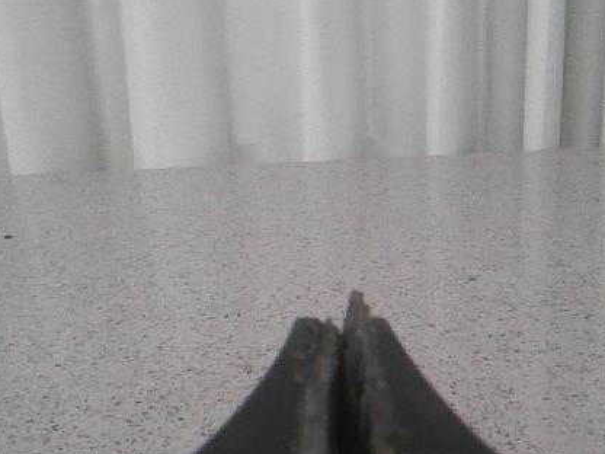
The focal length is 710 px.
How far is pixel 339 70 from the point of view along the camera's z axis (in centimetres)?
73.5

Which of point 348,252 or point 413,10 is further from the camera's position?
point 413,10

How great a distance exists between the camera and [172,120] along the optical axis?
74.2 cm

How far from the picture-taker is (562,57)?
725mm

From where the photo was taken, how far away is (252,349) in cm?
36.5

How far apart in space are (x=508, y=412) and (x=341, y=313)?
122 millimetres

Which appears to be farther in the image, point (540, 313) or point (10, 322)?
point (10, 322)

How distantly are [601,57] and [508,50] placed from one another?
100 mm

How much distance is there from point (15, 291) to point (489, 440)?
316 mm

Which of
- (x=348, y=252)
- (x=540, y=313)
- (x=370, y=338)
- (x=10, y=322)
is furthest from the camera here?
(x=348, y=252)

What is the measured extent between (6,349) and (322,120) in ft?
1.43

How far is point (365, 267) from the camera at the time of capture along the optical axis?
0.46m

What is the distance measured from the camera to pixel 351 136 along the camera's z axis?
76.0 cm

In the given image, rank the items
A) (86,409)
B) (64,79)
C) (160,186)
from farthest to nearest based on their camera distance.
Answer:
(64,79) > (160,186) > (86,409)

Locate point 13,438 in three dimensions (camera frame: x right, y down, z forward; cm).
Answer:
(-11.9, 8.7, 30.8)

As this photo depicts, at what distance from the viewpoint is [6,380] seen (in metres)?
0.35

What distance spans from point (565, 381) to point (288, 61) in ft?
1.63

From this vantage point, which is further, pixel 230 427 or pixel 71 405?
pixel 71 405

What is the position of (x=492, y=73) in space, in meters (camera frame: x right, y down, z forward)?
(0.200, -0.162, 0.739)

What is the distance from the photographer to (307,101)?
74.1cm

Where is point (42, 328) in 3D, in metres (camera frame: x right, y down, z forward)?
(-0.143, 0.056, 0.408)

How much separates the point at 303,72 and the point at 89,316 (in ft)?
1.30

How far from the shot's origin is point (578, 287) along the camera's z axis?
410 millimetres
